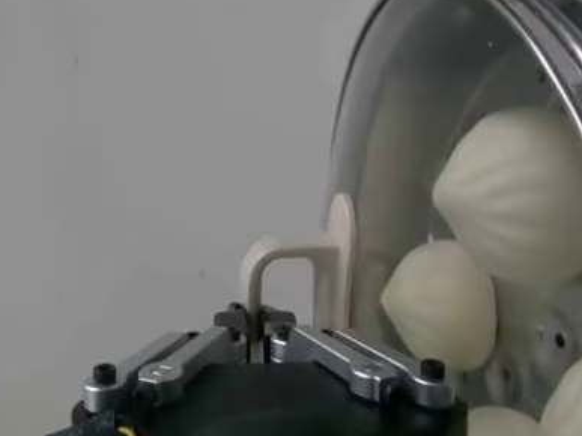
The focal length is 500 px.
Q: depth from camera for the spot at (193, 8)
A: 489 mm
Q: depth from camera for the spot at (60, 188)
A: 481 mm
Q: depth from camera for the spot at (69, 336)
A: 492 mm
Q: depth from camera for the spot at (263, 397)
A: 151 mm
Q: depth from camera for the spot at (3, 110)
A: 466 mm
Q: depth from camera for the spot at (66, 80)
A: 474 mm
